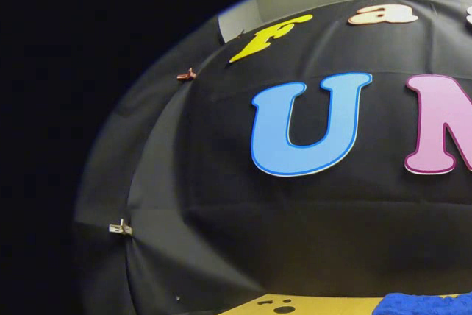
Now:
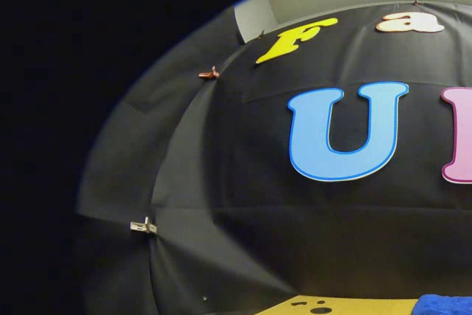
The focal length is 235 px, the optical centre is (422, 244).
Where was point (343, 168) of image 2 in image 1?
[302, 162]
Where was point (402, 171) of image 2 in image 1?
[363, 164]
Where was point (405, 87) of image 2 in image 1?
[368, 77]
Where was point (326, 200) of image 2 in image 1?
[287, 196]
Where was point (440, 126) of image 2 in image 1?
[405, 115]
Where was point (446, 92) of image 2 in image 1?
[412, 80]
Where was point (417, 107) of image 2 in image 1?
[380, 97]
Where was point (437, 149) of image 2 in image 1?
[401, 140]
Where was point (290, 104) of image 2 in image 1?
[254, 100]
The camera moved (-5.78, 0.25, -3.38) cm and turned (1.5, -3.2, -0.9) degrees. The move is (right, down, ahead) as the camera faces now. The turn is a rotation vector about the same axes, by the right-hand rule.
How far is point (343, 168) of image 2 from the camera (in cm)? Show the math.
Same point in image 1: (302, 162)
Lens distortion: too large to triangulate
Depth by eye ≈ 53.4 cm
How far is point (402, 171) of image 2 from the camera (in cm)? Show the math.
Same point in image 1: (363, 164)
Lens distortion: too large to triangulate
Depth by eye ≈ 55.4 cm
